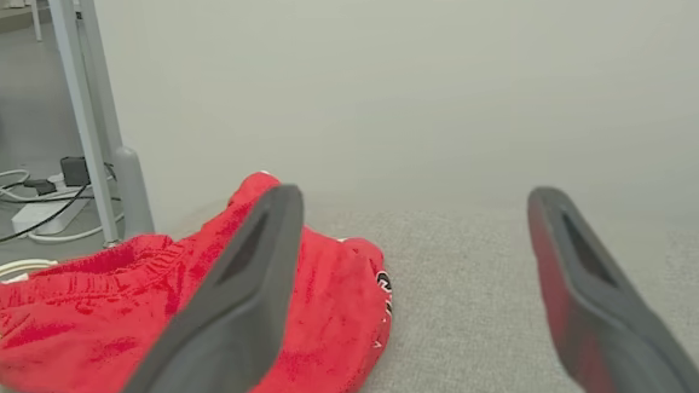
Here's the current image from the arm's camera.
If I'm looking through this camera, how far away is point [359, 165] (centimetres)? 85.8 cm
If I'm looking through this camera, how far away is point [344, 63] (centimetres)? 79.4 cm
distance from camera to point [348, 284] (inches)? 12.9 in
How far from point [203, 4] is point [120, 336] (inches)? 25.5 in
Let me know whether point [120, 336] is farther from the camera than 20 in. no
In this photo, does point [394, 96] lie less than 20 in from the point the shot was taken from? no
